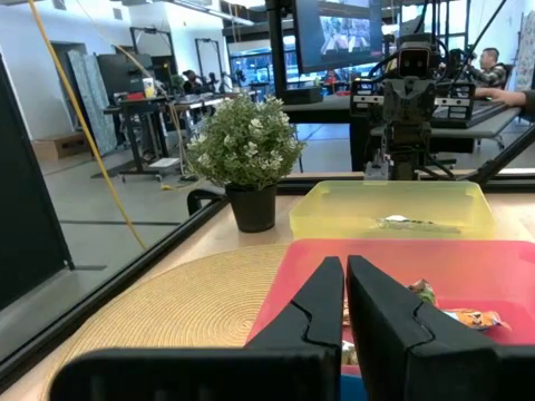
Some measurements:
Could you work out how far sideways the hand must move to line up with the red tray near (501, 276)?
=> 18.9 centimetres right.
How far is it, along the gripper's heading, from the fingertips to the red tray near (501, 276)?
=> 22.7 centimetres.
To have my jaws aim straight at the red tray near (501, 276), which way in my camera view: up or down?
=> Down.
